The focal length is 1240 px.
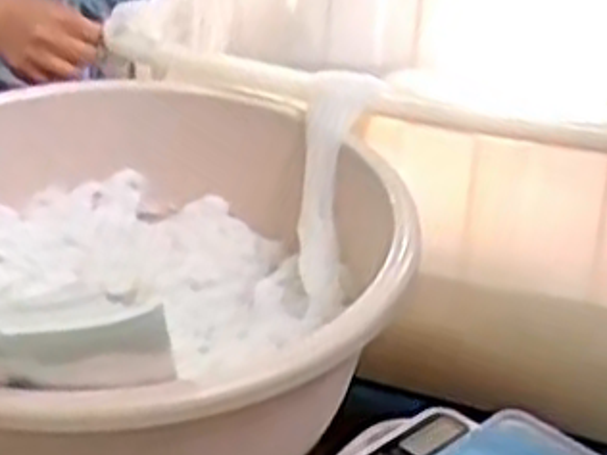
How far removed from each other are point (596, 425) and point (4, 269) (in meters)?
0.615

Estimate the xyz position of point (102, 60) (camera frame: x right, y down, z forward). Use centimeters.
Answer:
(-20.0, -16.6, 122.2)

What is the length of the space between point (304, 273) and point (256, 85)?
0.177m

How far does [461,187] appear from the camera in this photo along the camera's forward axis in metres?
1.051

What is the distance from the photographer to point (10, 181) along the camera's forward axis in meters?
1.104

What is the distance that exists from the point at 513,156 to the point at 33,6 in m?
0.457

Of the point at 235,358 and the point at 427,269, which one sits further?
the point at 427,269

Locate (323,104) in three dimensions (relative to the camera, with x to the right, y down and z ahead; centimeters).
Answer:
(1.7, -10.5, 106.3)

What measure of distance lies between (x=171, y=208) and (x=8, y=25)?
9.08 inches

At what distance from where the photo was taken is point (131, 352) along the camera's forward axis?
735mm

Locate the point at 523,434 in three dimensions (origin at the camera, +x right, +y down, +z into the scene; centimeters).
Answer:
(15.6, 14.7, 88.9)

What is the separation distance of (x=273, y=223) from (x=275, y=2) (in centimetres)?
61.7

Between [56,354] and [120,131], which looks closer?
[56,354]

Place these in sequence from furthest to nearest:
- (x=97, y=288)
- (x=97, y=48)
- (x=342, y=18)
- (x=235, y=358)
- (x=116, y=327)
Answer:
(x=342, y=18) > (x=97, y=48) > (x=97, y=288) > (x=235, y=358) > (x=116, y=327)

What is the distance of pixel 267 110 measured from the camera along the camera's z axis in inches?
42.32

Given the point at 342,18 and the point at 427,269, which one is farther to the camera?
the point at 342,18

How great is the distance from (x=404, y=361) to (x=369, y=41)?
0.606 m

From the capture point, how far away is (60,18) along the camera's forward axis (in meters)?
1.131

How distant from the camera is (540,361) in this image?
1194 millimetres

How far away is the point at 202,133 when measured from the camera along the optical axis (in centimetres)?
109.9

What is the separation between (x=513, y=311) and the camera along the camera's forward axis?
1.138 m

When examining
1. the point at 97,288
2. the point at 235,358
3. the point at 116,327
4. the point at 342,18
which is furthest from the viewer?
the point at 342,18

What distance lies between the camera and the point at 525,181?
1040mm
